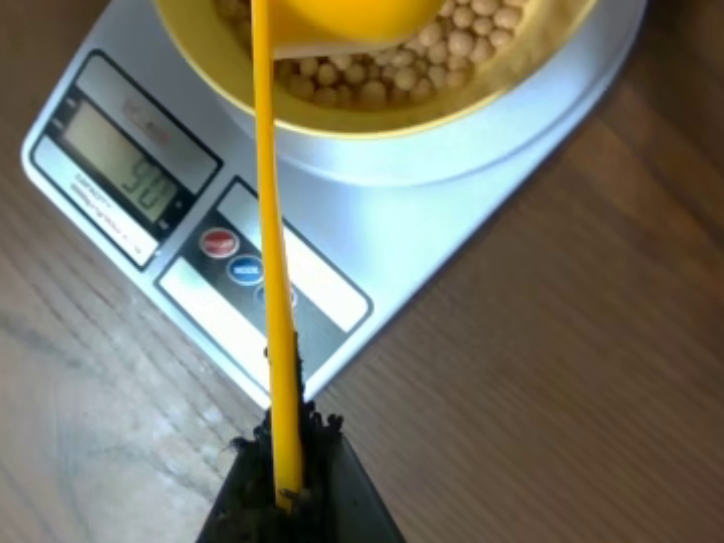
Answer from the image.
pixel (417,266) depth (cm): 22.2
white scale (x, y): (483,159)
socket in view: N
